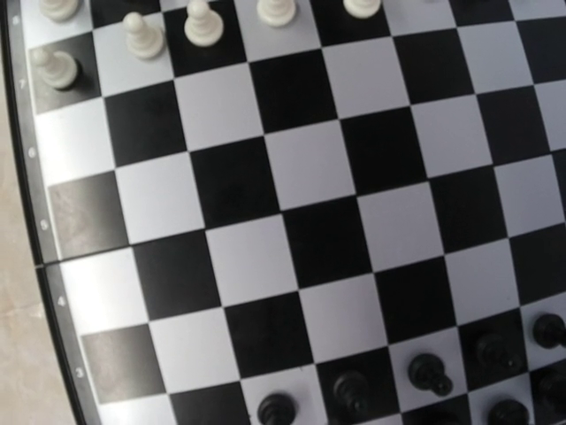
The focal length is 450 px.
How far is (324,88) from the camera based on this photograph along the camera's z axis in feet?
0.60

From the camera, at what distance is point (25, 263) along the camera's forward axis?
7.63 inches

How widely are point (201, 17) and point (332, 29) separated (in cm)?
5.7

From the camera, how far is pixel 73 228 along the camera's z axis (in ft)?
0.59

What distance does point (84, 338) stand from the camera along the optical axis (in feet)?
0.59

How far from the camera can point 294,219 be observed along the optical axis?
0.596 feet

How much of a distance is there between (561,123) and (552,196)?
3.5cm

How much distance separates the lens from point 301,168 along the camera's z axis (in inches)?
7.17

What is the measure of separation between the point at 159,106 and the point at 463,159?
0.13 metres

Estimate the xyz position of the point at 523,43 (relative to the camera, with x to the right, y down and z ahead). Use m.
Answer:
(0.114, -0.078, 0.187)

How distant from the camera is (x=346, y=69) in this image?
0.603ft

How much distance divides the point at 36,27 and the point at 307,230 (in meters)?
0.15

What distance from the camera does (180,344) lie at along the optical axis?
17.9 centimetres

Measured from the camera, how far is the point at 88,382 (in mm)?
178

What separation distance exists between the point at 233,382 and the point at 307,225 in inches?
2.82

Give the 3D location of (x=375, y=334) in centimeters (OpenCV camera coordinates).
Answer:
(4.0, 5.0, 18.2)

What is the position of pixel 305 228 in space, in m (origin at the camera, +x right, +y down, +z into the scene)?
(0.011, 0.006, 0.182)

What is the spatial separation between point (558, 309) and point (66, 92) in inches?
9.45
